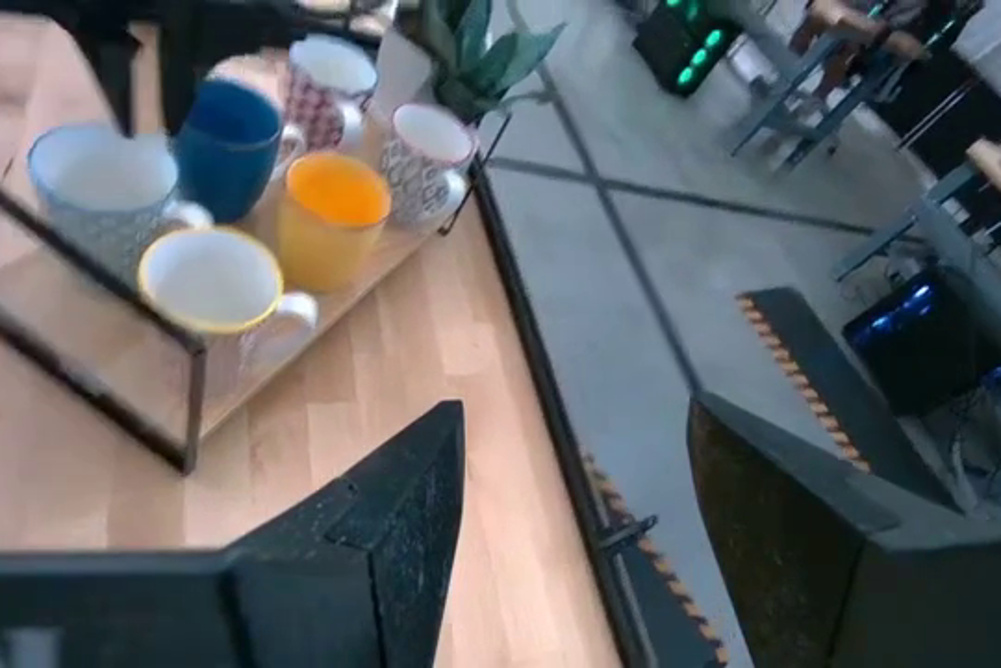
Q: From the camera's view, which side of the grey-patterned mug @ <430, 147> should you push, left or right, to slide it away from the blue mug @ <234, 132>?
A: Left
Q: From the camera's viewpoint, should the grey-patterned mug @ <430, 147> be moved right or left to close the sideways gap to the blue mug @ <234, 132>?
A: Left
Q: If this photo were placed immediately to the right of another photo, would the red-and-white patterned mug @ <332, 75> be closer to the join than to this photo's outer edge?
A: Yes
